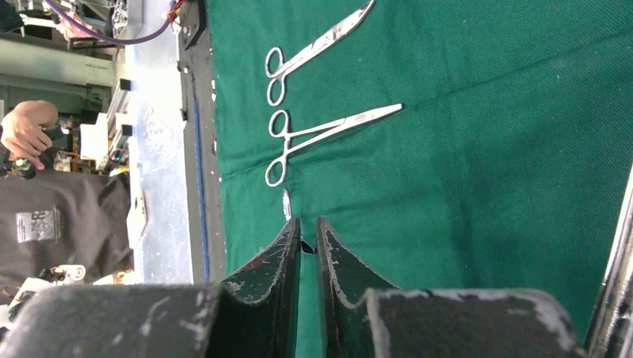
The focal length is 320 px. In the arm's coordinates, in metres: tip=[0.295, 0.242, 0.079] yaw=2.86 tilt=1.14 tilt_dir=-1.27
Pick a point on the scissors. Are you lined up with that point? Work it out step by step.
Scissors: at (343, 27)
Where the gripper would land if it went straight down: (391, 216)
Error right in the picture ≈ -0.040 m
Error up in the picture ≈ 0.125 m
Picture right, in the arm's axes = (cos(yaw), sin(yaw)) = (cos(2.86), sin(2.86)) = (-0.961, 0.278)
Picture up, in the arm's axes = (-sin(yaw), cos(yaw)) = (-0.278, -0.961)
Move = error right × picture right + error up × picture up = -0.040 × (-0.961, 0.278) + 0.125 × (-0.278, -0.961) = (0.004, -0.131) m
Goal = tip + move = (0.295, 0.242) + (0.004, -0.131) = (0.299, 0.111) m
Distance to move = √(0.004² + (-0.131)²) = 0.131 m
Lined up (within 0.02 m)? 0.131 ≥ 0.02, so no
